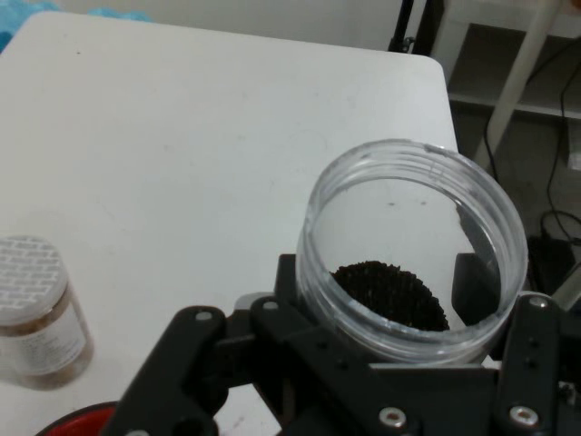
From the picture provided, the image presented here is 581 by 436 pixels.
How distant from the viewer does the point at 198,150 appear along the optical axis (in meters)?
0.637

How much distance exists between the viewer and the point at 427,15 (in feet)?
4.507

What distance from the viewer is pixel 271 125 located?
67.7cm

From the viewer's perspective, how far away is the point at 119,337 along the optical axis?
478 mm

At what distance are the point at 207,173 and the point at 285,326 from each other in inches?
19.47

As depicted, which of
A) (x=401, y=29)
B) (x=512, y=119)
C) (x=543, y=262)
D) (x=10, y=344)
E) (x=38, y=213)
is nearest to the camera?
(x=10, y=344)

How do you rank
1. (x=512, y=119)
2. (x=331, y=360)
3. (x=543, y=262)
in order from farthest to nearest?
(x=512, y=119) > (x=543, y=262) > (x=331, y=360)

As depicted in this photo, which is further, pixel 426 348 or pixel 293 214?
pixel 293 214

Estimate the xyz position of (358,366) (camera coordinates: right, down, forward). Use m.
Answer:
(0.013, 0.030, 0.109)

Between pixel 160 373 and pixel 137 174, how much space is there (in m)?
0.512

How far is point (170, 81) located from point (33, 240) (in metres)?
0.377

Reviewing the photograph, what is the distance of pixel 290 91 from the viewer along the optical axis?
2.375 ft

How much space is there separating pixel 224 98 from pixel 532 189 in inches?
40.23

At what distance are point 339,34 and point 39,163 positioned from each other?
2.543 ft

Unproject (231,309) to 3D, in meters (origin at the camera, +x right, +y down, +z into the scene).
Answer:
(-0.055, 0.085, 0.505)

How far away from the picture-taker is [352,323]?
146 millimetres

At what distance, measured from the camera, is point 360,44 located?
1.200m

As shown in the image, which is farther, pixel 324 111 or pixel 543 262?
pixel 543 262

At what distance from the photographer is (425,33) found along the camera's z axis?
1404 millimetres

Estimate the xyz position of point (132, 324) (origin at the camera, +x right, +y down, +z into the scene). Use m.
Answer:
(-0.139, 0.095, 0.487)

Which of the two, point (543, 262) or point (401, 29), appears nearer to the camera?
point (401, 29)

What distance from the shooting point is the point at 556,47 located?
3.964 feet

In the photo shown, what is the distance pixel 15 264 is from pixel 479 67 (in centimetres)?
128.5
